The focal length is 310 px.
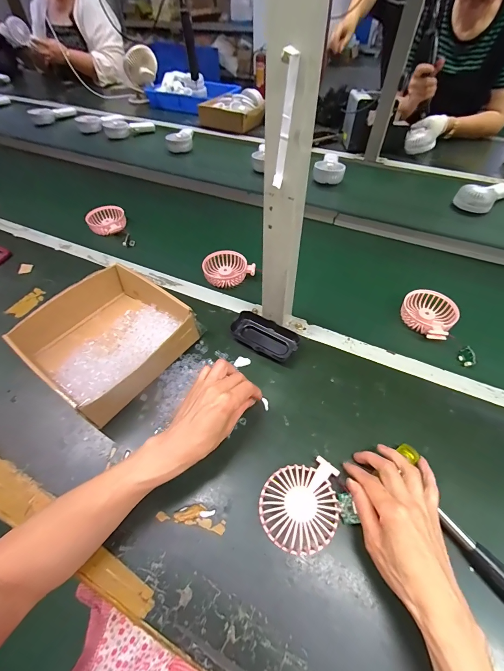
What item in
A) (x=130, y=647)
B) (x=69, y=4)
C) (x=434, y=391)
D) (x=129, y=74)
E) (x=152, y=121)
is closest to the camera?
(x=130, y=647)

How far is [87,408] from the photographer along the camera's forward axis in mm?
379

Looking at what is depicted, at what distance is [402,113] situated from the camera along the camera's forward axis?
1.02 meters

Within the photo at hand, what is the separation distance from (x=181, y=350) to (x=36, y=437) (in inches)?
8.90

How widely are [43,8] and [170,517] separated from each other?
7.077ft

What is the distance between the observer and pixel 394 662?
0.926ft

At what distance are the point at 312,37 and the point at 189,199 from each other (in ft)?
4.39

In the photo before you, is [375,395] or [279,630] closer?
[279,630]

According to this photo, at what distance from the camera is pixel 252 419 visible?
426 millimetres

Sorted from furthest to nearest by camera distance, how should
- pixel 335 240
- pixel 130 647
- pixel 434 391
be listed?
pixel 335 240 → pixel 434 391 → pixel 130 647

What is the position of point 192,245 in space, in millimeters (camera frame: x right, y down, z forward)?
(-325, -490, 1669)

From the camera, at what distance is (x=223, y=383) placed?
0.37 meters

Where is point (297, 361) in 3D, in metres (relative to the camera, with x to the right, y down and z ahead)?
(0.072, 0.041, 0.480)

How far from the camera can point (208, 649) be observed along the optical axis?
28.9 cm

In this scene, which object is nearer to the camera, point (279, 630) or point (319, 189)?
point (279, 630)

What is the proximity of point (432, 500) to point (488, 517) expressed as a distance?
0.08 m

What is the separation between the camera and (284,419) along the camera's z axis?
423mm

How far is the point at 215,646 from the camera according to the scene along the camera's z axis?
0.29 meters

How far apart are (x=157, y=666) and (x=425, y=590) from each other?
30.3cm

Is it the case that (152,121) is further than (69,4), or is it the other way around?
(69,4)

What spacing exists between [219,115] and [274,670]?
1.45 m

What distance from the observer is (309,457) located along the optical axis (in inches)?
15.39

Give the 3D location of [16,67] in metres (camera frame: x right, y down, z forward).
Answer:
(-1.420, -1.617, 1.845)
